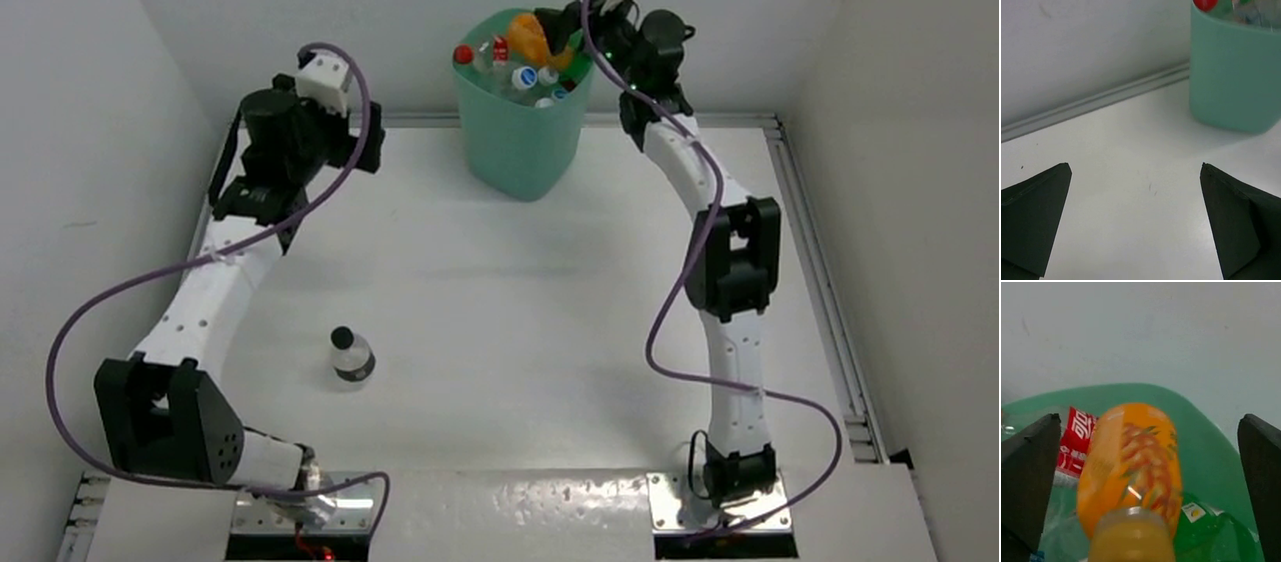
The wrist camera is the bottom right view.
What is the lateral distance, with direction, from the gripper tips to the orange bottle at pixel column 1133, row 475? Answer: Left: 0.9 cm
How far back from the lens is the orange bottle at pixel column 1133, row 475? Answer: Approximately 18.2 cm
